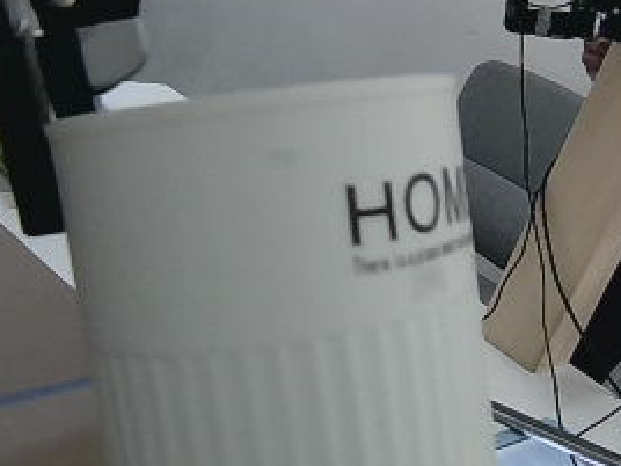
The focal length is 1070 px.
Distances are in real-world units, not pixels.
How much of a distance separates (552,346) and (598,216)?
0.169 meters

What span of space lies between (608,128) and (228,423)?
107.1 centimetres

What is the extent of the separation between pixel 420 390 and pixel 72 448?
0.513 m

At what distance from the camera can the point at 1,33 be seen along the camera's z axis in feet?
0.695

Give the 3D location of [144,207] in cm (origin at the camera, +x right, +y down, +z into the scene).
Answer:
(-2.9, -0.5, 19.6)

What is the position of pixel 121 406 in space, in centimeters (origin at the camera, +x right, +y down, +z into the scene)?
(-3.6, 3.3, 21.2)

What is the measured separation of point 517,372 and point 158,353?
3.603 ft

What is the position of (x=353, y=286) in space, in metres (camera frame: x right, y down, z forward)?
(0.008, 0.010, 0.196)

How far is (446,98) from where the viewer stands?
0.701 ft

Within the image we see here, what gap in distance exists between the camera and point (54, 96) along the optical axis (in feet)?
0.715

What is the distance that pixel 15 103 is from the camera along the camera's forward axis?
21.6cm

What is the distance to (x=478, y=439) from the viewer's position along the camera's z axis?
21.6 cm

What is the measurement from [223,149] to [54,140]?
37 millimetres

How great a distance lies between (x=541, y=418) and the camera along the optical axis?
1.167 m

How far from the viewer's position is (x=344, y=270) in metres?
0.195

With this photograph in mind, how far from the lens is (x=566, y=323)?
1252 millimetres

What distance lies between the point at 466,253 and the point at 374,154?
0.035 meters

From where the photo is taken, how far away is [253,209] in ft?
0.630
